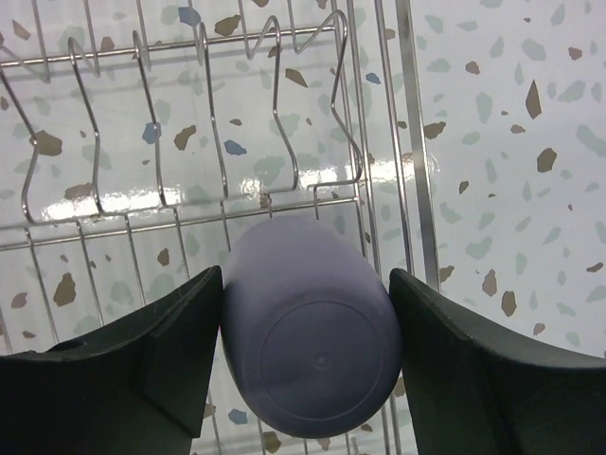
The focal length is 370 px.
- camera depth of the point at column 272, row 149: 10.3 inches.
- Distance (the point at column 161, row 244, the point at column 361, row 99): 6.9 inches.
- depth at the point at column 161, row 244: 10.4 inches.
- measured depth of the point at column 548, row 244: 11.3 inches.
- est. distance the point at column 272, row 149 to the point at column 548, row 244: 8.8 inches.
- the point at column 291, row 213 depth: 10.5 inches.
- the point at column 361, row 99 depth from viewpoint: 10.3 inches.
